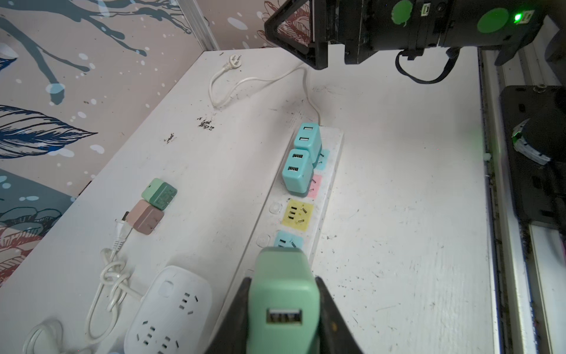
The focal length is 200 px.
Prompt: Report the depth value at the spot at pixel (121,32). Use centimeters. Return JSON.
Response: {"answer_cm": 49.4}

Prompt: Can you tell how far the blue socket located at (288,241) is from the camera in centimeters? Return JSON.
Response: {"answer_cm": 24.0}

Prompt: Is the camera closer to the spot at pixel (311,185) than to the mint-green plug located at (283,294)? Return JSON.
Response: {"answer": false}

Prompt: Guess how far the spot at pixel (419,280) is from the lens. Use centimeters. Return JSON.
Response: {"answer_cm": 21.2}

